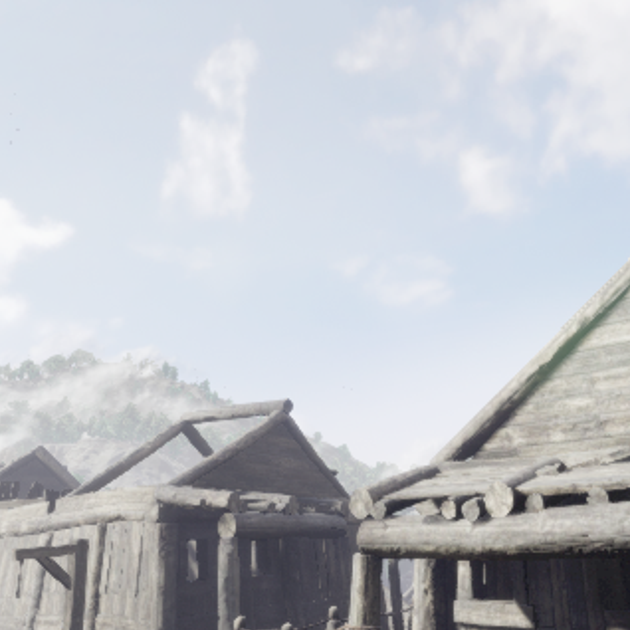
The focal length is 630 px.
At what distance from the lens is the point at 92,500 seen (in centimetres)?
1718

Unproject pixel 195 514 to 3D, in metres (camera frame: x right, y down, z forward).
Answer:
(-3.02, 4.99, 16.17)

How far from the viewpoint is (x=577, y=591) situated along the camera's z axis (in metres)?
9.61

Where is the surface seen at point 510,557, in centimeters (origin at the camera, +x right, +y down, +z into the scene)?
(248, 309, 834)

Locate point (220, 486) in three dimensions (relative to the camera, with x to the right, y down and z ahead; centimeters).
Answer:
(-258, 465, 1748)

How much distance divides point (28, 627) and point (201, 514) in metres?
5.49

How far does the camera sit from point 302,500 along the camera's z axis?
728 inches

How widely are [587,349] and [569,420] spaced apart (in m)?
1.21

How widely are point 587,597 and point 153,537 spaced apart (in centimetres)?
980

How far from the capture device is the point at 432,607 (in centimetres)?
1067

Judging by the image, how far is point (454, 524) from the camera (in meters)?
8.85

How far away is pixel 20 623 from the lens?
56.3 ft

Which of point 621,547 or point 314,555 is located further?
point 314,555

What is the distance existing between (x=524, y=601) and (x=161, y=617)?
26.9 ft

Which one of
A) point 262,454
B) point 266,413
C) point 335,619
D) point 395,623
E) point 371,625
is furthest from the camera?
point 395,623

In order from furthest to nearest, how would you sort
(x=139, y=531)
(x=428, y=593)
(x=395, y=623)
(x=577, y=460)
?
(x=395, y=623) > (x=139, y=531) > (x=428, y=593) > (x=577, y=460)

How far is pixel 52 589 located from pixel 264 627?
564cm

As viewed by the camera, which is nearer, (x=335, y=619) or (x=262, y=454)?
(x=335, y=619)

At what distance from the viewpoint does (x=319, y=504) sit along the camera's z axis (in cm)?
1735

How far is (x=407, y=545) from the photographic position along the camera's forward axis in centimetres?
916

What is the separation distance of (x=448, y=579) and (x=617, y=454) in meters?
3.63

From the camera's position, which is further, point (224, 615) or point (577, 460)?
point (224, 615)

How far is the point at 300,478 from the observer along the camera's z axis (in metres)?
20.3
